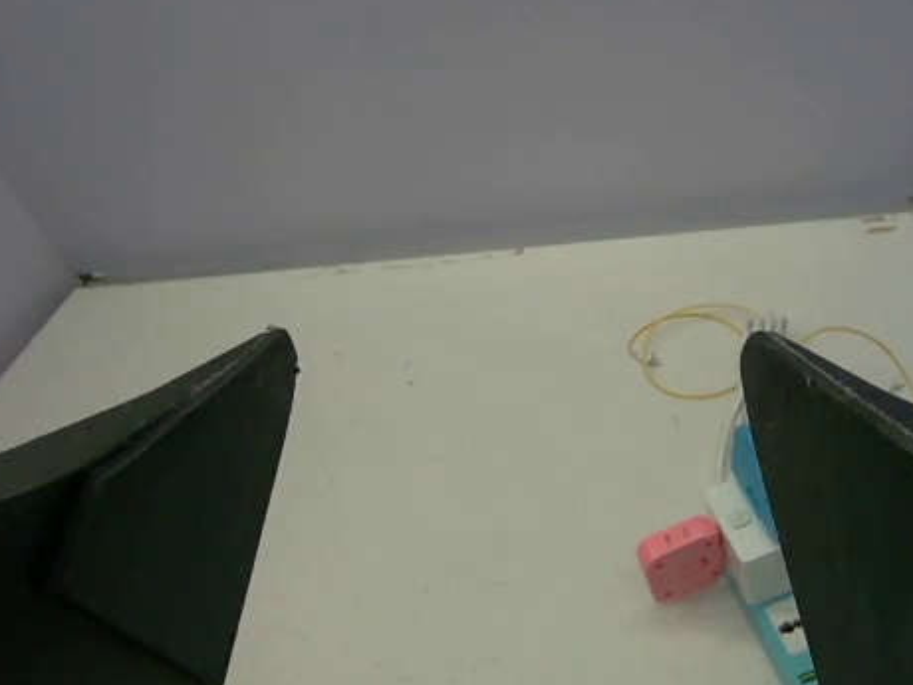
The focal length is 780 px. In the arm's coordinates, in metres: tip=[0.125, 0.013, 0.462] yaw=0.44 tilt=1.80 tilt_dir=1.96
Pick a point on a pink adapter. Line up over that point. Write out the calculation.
Pink adapter: at (681, 560)
Going straight down, the gripper lands: below the image
Offset right in the image ≈ 0.016 m
Offset up in the image ≈ 0.187 m
Image right, in the arm's axes = (cos(yaw), sin(yaw)) = (cos(0.44), sin(0.44)) = (0.905, 0.426)
Image up, in the arm's axes = (-sin(yaw), cos(yaw)) = (-0.426, 0.905)
Move = offset right × image right + offset up × image up = 0.016 × (0.905, 0.426) + 0.187 × (-0.426, 0.905) = (-0.065, 0.176) m
Goal = tip + move = (0.125, 0.013) + (-0.065, 0.176) = (0.060, 0.189) m
Distance to move = √((-0.065)² + 0.176²) = 0.188 m
Lined up already (within 0.02 m)? 0.188 ≥ 0.02, so no
